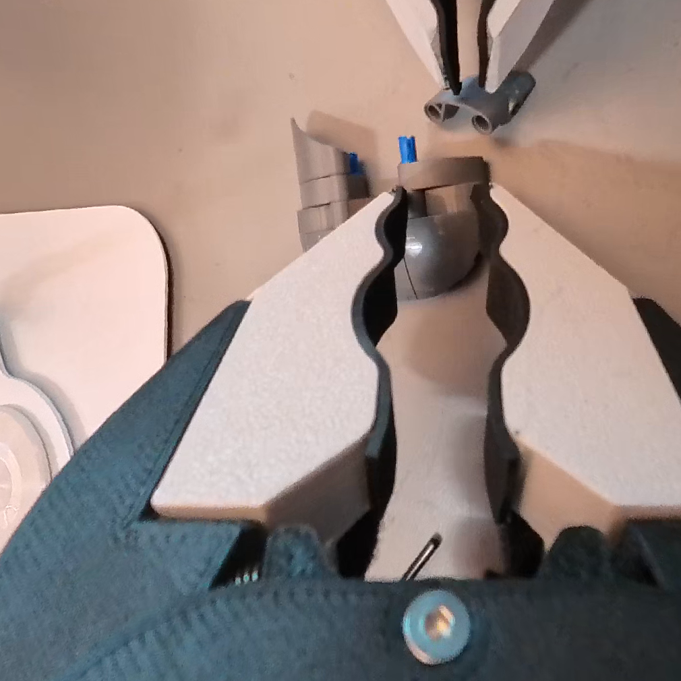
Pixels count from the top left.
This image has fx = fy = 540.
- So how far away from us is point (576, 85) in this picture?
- 132 mm, roughly.
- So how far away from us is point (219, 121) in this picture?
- 204 mm, roughly.
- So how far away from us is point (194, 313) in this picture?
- 219 mm, roughly.
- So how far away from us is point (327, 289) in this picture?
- 98 mm, roughly.
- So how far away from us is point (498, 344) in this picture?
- 155 mm, roughly.
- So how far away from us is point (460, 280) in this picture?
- 153 mm, roughly.
